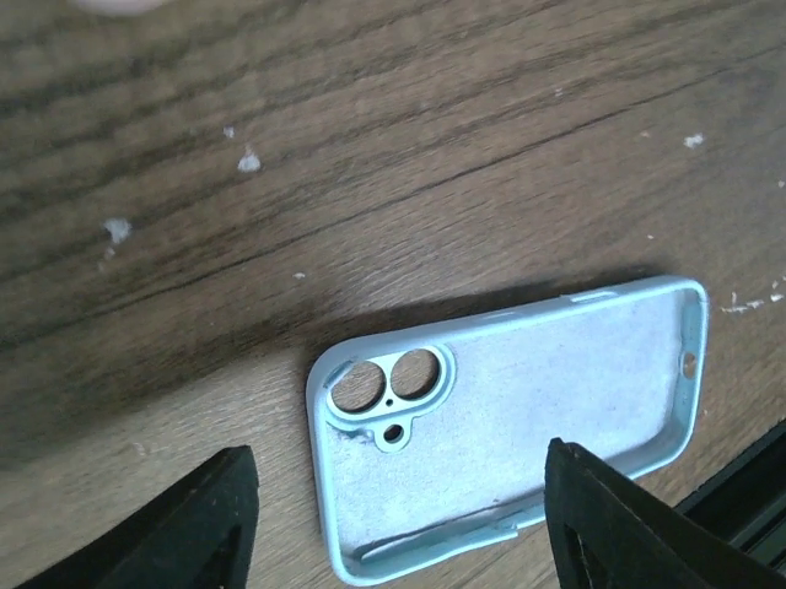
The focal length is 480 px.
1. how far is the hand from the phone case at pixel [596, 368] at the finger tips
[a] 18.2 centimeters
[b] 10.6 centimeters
[b]
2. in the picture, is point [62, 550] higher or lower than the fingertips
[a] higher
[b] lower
[b]
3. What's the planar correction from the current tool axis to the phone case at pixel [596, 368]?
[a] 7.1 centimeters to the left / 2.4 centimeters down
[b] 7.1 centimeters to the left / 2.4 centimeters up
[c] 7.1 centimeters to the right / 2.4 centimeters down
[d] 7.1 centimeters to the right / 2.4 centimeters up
[c]
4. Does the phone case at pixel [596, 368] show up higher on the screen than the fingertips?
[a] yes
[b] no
[a]
